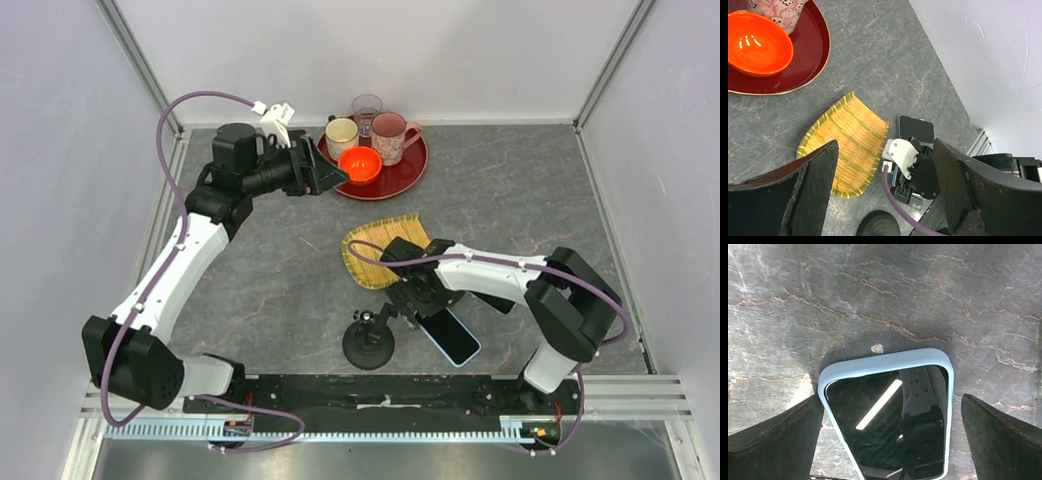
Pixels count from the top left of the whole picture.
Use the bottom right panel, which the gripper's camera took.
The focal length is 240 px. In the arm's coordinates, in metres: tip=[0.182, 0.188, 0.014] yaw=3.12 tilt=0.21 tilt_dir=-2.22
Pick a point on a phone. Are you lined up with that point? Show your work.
Phone: at (887, 417)
Where the gripper would land: (892, 398)
Offset right in the image: about -0.004 m
Offset up in the image: about -0.013 m
Image right, in the arm's axes = (cos(yaw), sin(yaw)) = (cos(3.12), sin(3.12)) = (-1.000, 0.022)
Image up, in the arm's axes = (-sin(yaw), cos(yaw)) = (-0.022, -1.000)
Move = offset right * image right + offset up * image up = -0.004 * (-1.000, 0.022) + (-0.013) * (-0.022, -1.000) = (0.004, 0.013) m
Goal = tip + move = (0.182, 0.188) + (0.004, 0.013) = (0.186, 0.201) m
Length of the move = sqrt(0.004^2 + 0.013^2) = 0.014 m
Lined up (within 0.02 m)? 0.014 < 0.02, so yes
